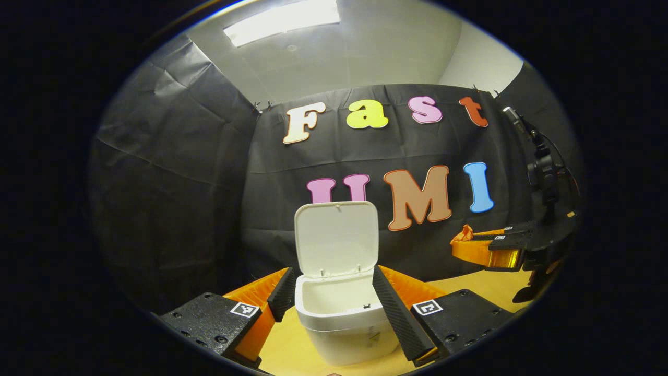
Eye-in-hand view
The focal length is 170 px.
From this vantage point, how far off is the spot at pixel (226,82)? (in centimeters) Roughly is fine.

54 centimetres.

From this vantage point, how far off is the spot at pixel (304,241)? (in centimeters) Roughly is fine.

33 centimetres.

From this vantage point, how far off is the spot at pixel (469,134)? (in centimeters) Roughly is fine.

58 centimetres.

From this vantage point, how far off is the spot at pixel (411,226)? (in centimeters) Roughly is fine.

67 centimetres.

